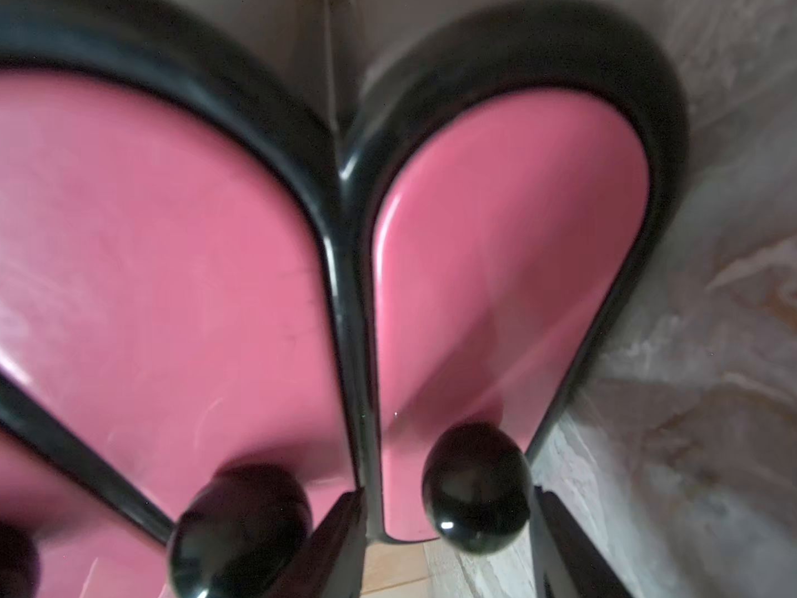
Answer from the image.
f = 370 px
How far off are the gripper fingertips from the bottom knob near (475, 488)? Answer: approximately 1.2 cm
